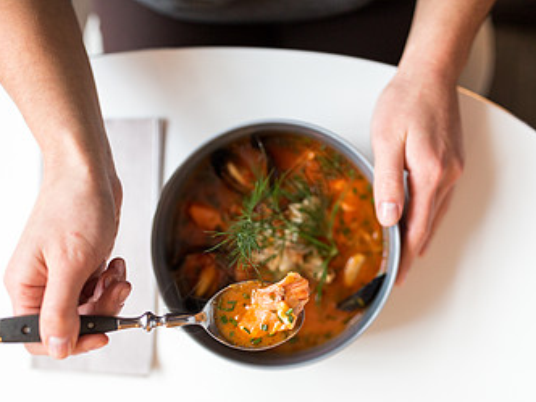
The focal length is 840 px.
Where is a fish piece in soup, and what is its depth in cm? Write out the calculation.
Location: (262, 310)
Edges: (218, 328), (309, 291)
Size in the image = √((309 - 218)² + (328 - 291)²) = 98 px
True size ≈ 5.6 cm
Distance = focal length · true size / size in the image = 840 · 5.6 / 98 = 48.0 cm
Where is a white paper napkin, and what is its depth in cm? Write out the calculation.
Location: (129, 247)
Edges: (113, 370), (146, 118)
Size in the image = √((146 - 113)² + (370 - 118)²) = 254 px
True size ≈ 18.2 cm
Distance = focal length · true size / size in the image = 840 · 18.2 / 254 = 60.2 cm
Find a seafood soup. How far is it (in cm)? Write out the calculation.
Location: (278, 228)
Edges: (178, 204), (385, 254)
Size in the image = √((385 - 178)² + (254 - 204)²) = 213 px
True size ≈ 13.9 cm
Distance = focal length · true size / size in the image = 840 · 13.9 / 213 = 54.8 cm
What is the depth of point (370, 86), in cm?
60.0
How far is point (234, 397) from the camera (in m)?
0.585
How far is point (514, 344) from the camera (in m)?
0.582
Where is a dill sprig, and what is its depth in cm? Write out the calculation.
Location: (280, 226)
Edges: (210, 249), (341, 199)
Size in the image = √((341 - 210)² + (249 - 199)²) = 140 px
True size ≈ 9.1 cm
Distance = focal length · true size / size in the image = 840 · 9.1 / 140 = 54.6 cm
